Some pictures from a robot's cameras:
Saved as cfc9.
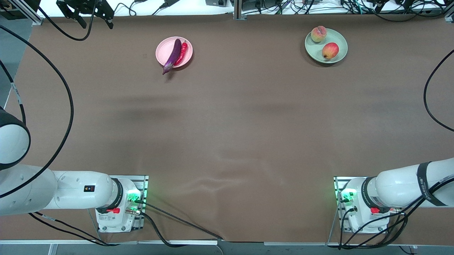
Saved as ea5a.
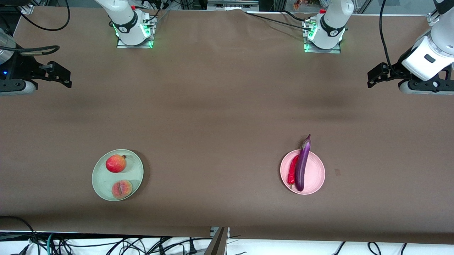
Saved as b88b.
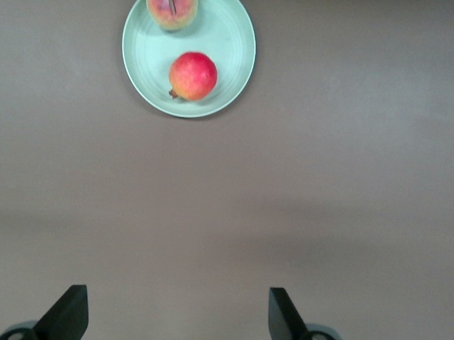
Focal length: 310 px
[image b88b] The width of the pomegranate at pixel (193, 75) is 3 inches.
